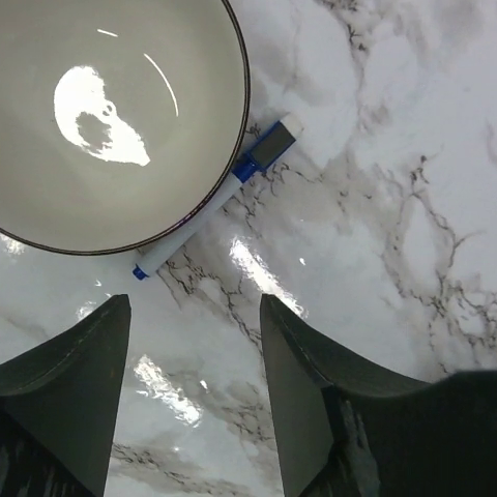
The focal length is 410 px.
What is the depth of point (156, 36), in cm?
17.9
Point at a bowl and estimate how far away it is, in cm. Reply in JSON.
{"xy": [80, 123], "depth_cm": 19.1}
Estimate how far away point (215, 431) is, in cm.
23.9
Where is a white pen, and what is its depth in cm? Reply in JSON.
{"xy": [281, 137], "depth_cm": 19.4}
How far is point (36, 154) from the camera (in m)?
0.18
